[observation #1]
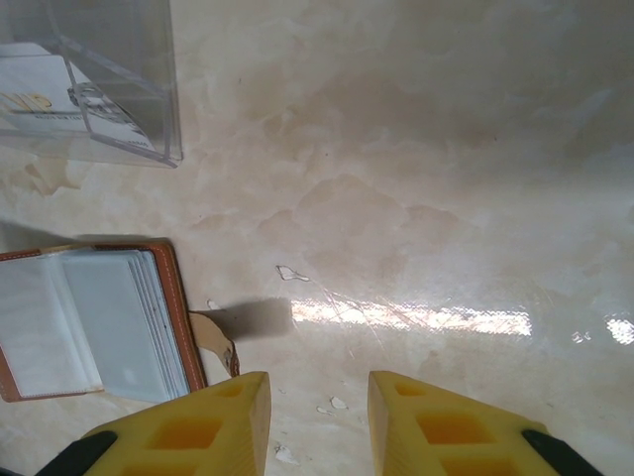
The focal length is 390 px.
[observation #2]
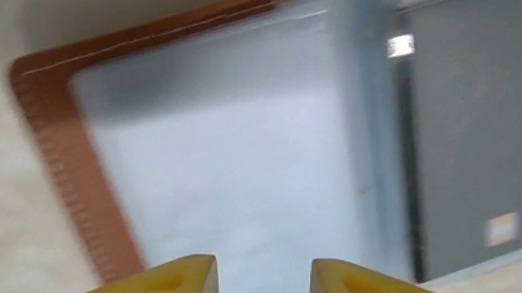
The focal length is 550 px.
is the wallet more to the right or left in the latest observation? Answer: Right
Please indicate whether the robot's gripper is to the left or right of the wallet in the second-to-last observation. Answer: Right
